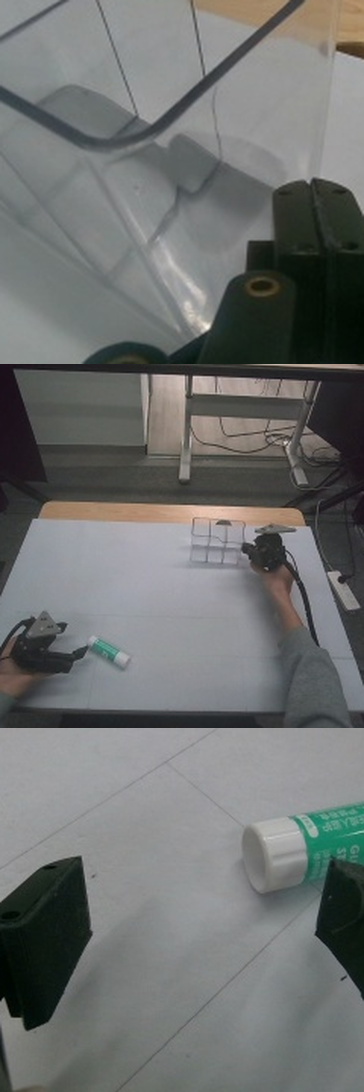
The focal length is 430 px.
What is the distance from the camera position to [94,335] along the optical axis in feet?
0.394

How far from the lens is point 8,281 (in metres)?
0.150

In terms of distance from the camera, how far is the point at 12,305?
14.4 centimetres

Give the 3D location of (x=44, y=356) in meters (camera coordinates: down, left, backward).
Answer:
(0.050, 0.038, -0.132)

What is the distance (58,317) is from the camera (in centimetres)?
13.8

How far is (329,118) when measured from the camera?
0.553 feet

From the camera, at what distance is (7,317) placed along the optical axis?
0.465ft

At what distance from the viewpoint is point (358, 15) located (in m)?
0.241

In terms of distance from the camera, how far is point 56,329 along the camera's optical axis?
0.136m

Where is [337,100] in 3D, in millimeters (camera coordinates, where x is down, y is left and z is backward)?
(-35, -65, -174)

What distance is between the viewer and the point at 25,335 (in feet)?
0.449
